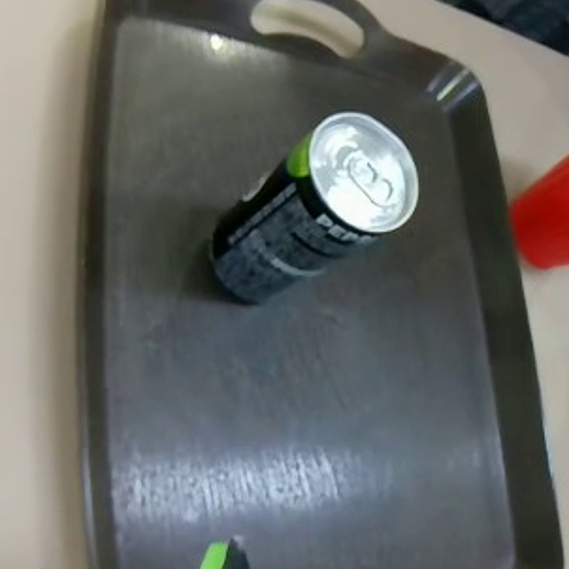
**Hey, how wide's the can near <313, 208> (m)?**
About 0.047 metres, judging by the image.

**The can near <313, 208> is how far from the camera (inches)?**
About 10.4 inches.

